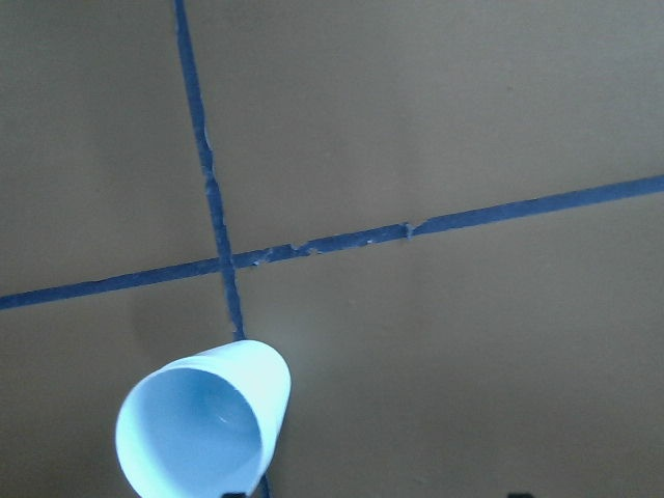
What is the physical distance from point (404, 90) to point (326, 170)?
2.79 inches

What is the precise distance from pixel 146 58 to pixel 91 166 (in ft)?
0.277

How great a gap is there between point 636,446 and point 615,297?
3.73 inches

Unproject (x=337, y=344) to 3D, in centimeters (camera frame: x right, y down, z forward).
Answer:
(0.3, 6.5, 32.0)

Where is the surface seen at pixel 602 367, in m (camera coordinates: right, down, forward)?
(0.168, 0.075, 0.299)

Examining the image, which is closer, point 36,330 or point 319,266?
point 319,266

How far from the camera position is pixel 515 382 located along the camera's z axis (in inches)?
12.05

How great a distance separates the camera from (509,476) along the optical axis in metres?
0.309

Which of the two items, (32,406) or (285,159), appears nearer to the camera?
(285,159)

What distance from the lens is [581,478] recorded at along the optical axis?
30.3cm

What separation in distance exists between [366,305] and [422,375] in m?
0.058

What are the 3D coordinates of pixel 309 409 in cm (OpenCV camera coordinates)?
(-1.6, 11.0, 32.5)

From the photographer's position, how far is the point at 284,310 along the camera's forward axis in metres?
0.324

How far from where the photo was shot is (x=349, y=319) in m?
0.319

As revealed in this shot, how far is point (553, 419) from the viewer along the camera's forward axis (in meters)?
0.304

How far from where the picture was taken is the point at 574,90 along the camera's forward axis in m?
0.293

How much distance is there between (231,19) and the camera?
0.320m

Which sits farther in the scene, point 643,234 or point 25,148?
point 25,148

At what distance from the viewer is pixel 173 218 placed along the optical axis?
0.332m

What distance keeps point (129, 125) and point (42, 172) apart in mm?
75

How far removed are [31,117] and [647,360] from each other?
44.4cm
